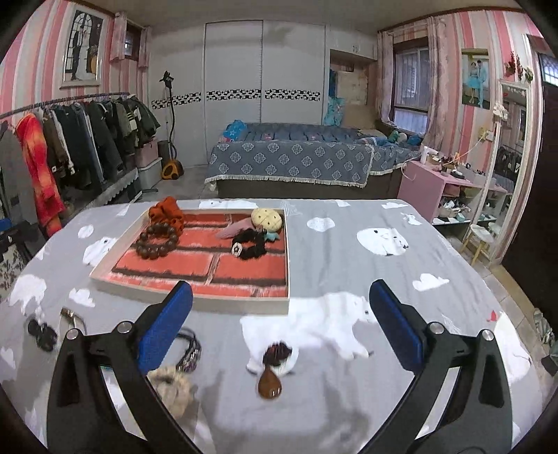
| measured depth of the brown pendant at pixel x=270, y=382 | 7.0 inches |
| farther object (the orange scrunchie at pixel x=167, y=211 | the brick-pattern tray at pixel x=180, y=264) | the orange scrunchie |
| nearest to cam (the black scrunchie at pixel x=249, y=246|the beige scrunchie at pixel x=173, y=388) | the beige scrunchie |
| sensor-to-point x=262, y=189 distance | 66.7 inches |
| the pink cabinet at pixel x=424, y=190 distance from lens | 58.8 inches |
| more distant of point x=191, y=67 / point x=208, y=350 | point x=191, y=67 |
| Euclidean distance the pink cabinet at pixel x=424, y=190 to the brick-pattern tray at pixel x=180, y=264 | 72.1 inches |
